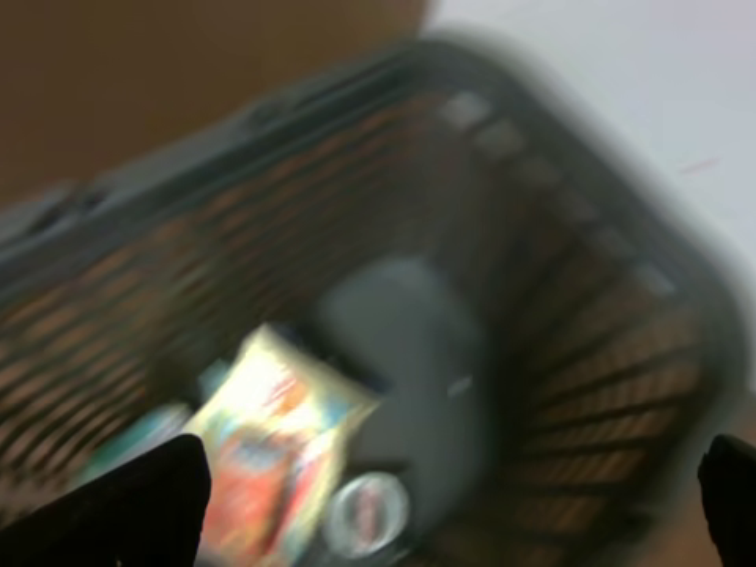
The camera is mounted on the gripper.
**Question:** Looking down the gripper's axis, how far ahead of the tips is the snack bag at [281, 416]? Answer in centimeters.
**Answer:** 25.0 cm

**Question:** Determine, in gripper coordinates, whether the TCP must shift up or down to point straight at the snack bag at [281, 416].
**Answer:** down

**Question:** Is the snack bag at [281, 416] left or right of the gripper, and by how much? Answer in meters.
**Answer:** left: 0.137 m

